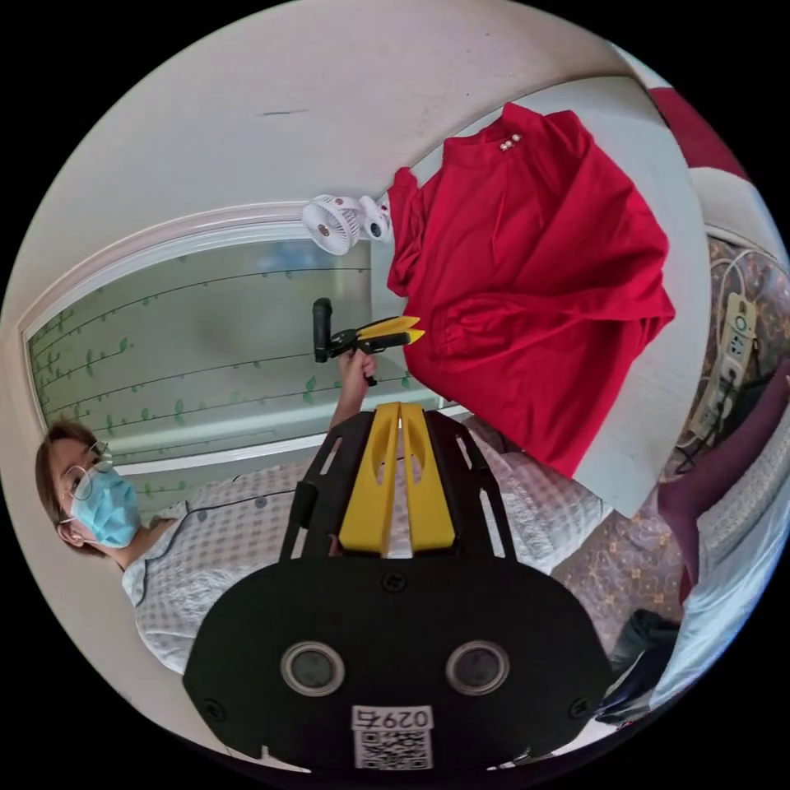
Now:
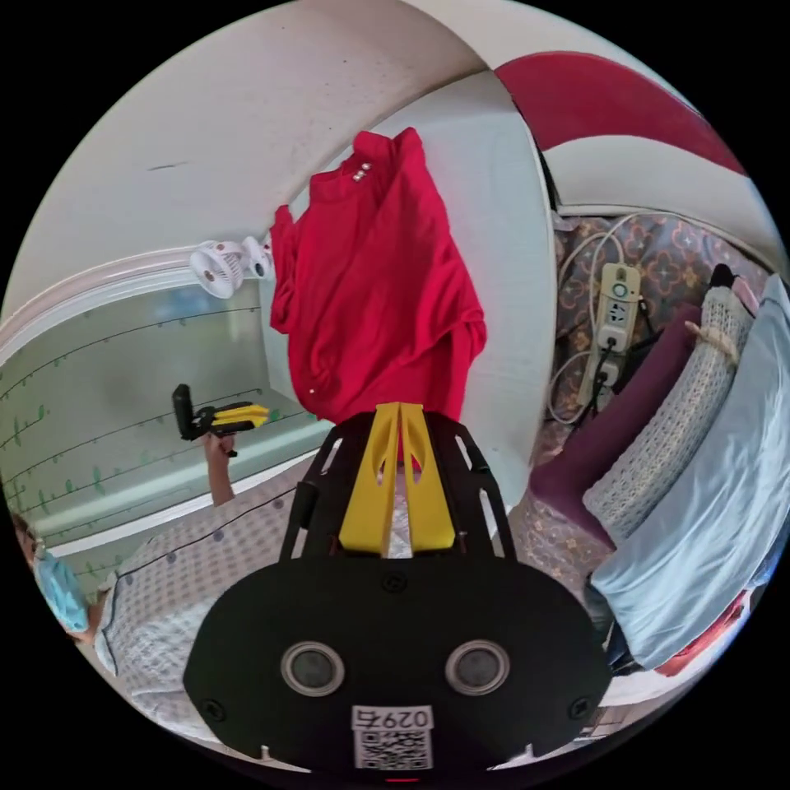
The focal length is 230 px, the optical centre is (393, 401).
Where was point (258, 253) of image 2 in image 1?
[376, 213]
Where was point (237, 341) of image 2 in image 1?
[343, 299]
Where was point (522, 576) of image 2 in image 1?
on the gripper
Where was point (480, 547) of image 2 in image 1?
on the gripper
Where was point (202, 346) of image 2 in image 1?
[307, 301]
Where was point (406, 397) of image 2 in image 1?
[554, 382]
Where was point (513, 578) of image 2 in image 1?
on the gripper
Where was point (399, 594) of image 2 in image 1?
on the gripper
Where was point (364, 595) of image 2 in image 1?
on the gripper
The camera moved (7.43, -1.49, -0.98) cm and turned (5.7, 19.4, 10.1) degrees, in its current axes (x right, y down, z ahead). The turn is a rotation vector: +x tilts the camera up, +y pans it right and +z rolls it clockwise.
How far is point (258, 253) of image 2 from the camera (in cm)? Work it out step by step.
Match in image 1: (376, 213)
Lens distortion: too large to triangulate
Estimated depth ~ 50.3 cm
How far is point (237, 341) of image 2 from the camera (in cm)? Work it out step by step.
Match in image 1: (343, 299)
Lens distortion: too large to triangulate
Estimated depth ~ 73.0 cm
